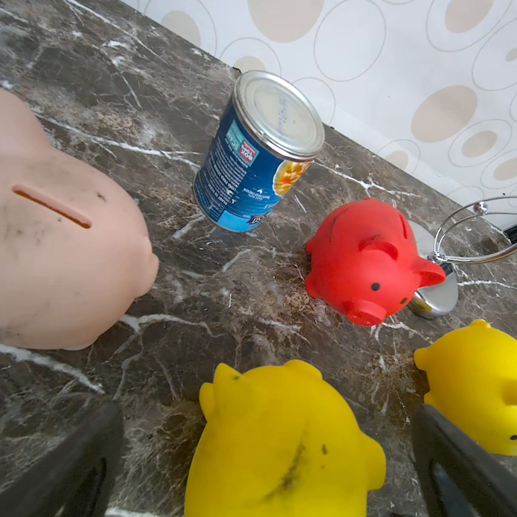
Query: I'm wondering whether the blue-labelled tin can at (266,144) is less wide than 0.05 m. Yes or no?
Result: No.
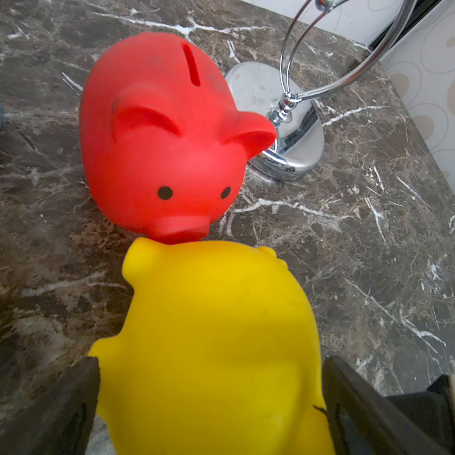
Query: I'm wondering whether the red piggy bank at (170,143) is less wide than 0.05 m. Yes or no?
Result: No.
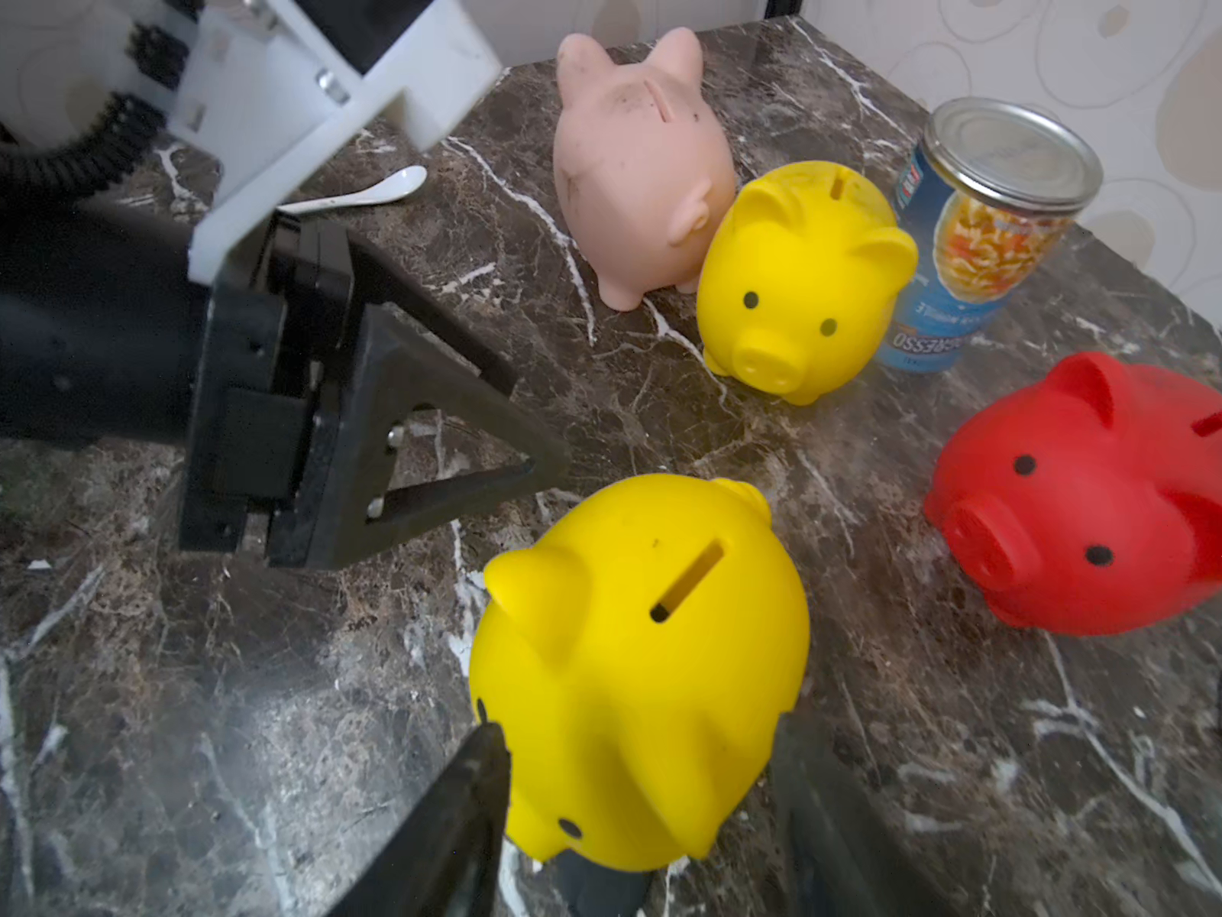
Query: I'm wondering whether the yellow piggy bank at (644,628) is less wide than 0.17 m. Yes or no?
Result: Yes.
